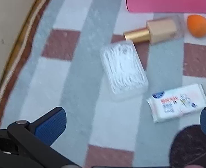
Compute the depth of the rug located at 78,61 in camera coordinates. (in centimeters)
38.3 cm

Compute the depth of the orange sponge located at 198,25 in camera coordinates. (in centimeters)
34.8 cm

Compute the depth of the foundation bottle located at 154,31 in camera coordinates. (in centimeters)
35.3 cm

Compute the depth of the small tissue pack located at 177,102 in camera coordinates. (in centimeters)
30.7 cm

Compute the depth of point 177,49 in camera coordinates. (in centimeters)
36.8 cm

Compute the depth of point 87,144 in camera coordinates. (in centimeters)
32.2 cm

